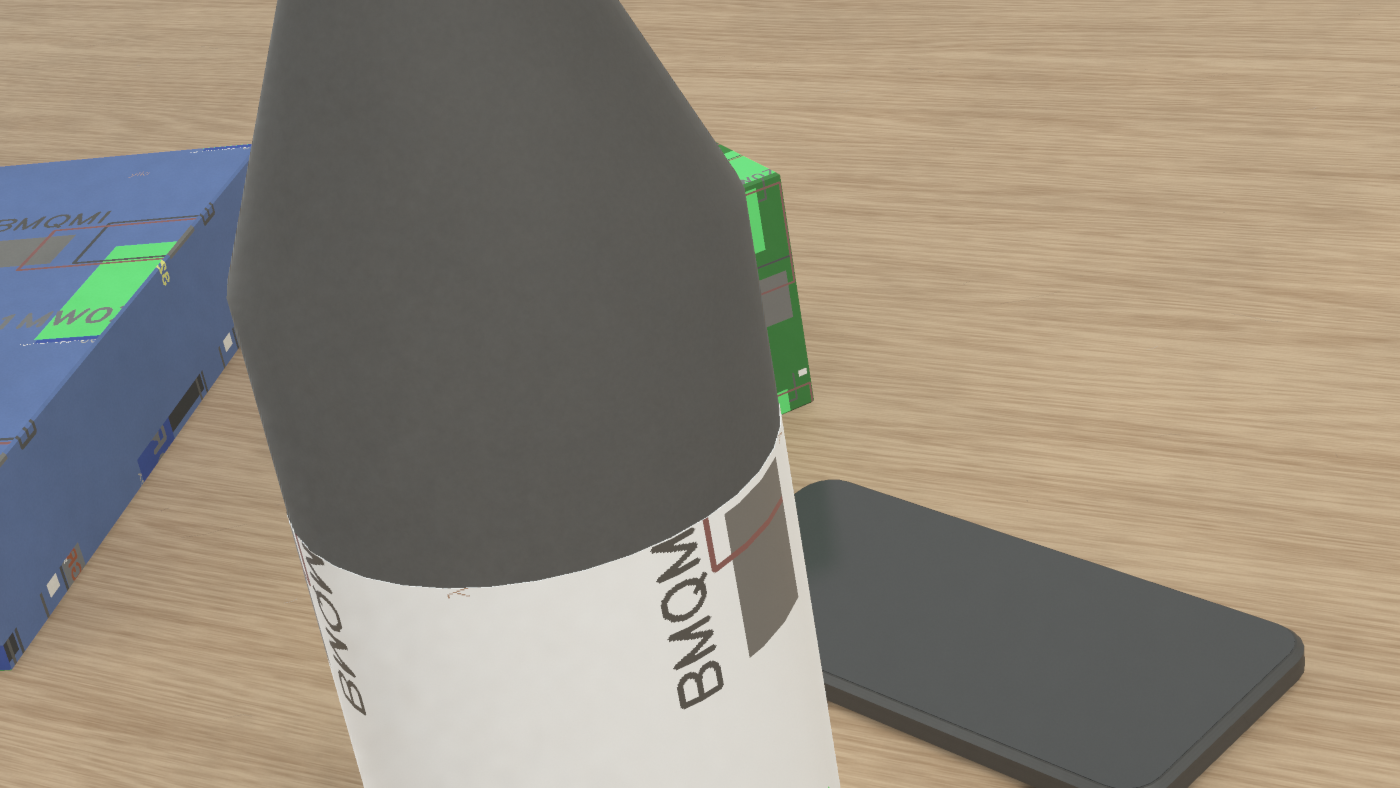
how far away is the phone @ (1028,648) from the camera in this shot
52.0 cm

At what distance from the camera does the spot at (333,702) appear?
56.0 cm

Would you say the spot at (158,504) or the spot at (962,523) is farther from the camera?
the spot at (158,504)

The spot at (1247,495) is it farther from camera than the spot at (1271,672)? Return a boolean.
true

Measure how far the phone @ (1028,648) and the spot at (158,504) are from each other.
27.8 cm

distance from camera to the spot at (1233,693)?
49.4 cm

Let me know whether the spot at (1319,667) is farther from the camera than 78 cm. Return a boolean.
false

